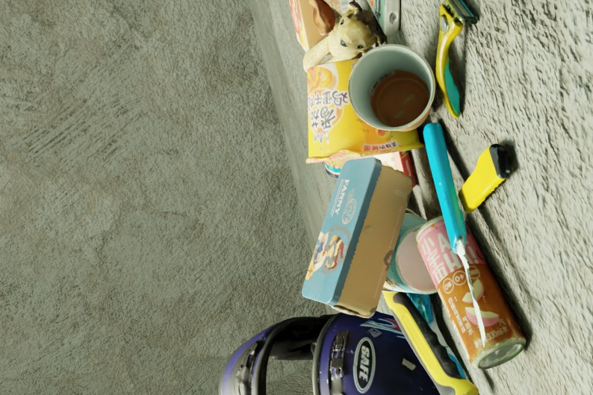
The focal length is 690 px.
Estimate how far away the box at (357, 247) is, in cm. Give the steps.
Opposite edges: (380, 161), (334, 308)
Actual size parallel to the image plane ≈ 17.5 cm
Size in the image = √((380 − 334)² + (308 − 161)²) = 154 px
Depth = focal length × actual size / size in the image = 690 × 17.5 / 154 = 78.4 cm
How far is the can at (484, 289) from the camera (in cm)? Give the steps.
Opposite edges: (432, 218), (505, 362)
Actual size parallel to the image plane ≈ 16.0 cm
Size in the image = √((505 − 432)² + (362 − 218)²) = 161 px
Depth = focal length × actual size / size in the image = 690 × 16.0 / 161 = 68.6 cm
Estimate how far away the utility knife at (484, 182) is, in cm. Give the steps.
Opposite edges: (508, 152), (460, 201)
Actual size parallel to the image plane ≈ 6.2 cm
Size in the image = √((508 − 460)² + (201 − 152)²) = 69 px
Depth = focal length × actual size / size in the image = 690 × 6.2 / 69 = 62.0 cm
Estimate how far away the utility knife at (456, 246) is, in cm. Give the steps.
Opposite edges: (429, 123), (485, 346)
Actual size parallel to the image plane ≈ 22.2 cm
Size in the image = √((485 − 429)² + (346 − 123)²) = 230 px
Depth = focal length × actual size / size in the image = 690 × 22.2 / 230 = 66.6 cm
